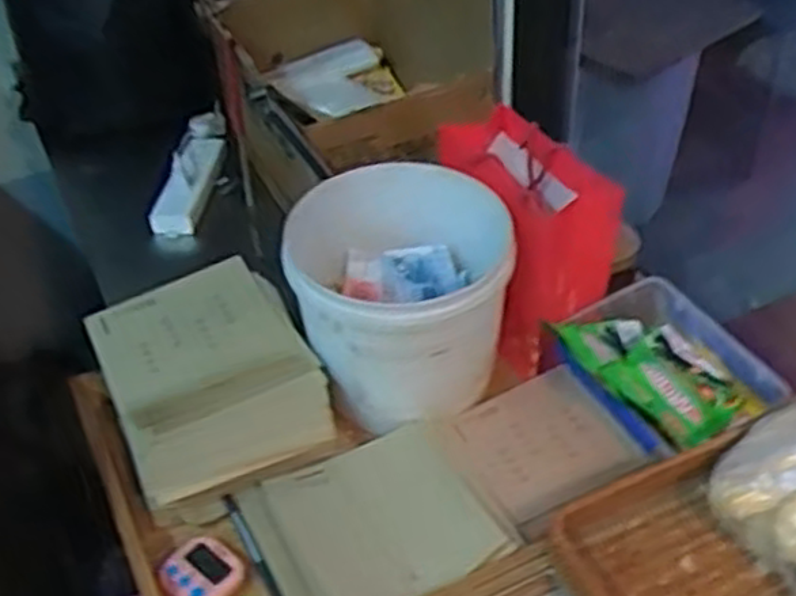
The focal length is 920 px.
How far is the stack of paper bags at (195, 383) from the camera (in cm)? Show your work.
Opposite edges: (123, 432), (316, 355)
Actual size ≈ 20.7 cm
Size in pixels = √((316 - 123)² + (432 - 355)²) = 208 px
Depth = focal length · actual size / size in pixels = 920 · 20.7 / 208 = 91.6 cm
